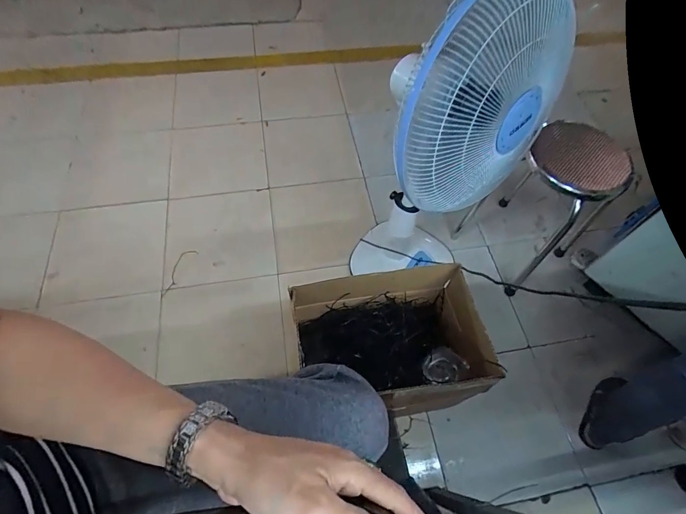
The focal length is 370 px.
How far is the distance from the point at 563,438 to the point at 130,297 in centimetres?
144.7

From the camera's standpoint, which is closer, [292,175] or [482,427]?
[482,427]

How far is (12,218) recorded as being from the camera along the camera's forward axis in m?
1.319

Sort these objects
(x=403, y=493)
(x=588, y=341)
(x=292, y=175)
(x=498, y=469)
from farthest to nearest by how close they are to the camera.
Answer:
(x=292, y=175)
(x=588, y=341)
(x=498, y=469)
(x=403, y=493)

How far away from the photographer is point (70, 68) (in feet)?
6.340

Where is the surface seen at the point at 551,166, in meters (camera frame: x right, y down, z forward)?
(0.660, -0.288, 1.163)

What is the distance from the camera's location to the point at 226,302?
130.4 centimetres

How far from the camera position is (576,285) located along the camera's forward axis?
1.302m

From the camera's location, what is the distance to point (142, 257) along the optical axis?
1.357 meters

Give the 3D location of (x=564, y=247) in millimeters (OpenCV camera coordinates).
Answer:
(795, -34, 1319)

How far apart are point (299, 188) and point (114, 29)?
4.557 ft

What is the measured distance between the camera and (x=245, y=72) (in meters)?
1.896

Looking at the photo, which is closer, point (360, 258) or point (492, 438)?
point (492, 438)

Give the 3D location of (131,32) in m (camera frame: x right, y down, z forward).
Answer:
(-1.090, -1.161, 1.898)

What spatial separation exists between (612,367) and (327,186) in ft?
3.934

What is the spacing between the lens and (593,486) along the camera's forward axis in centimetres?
104.2

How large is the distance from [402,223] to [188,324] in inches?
31.09

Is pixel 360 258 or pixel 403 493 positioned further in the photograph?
pixel 360 258

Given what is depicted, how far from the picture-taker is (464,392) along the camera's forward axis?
892mm

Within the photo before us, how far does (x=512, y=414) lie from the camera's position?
1.119m

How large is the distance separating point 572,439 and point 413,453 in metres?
0.492

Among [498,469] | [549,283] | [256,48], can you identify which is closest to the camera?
[498,469]

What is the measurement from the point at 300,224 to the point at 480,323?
2.707 ft
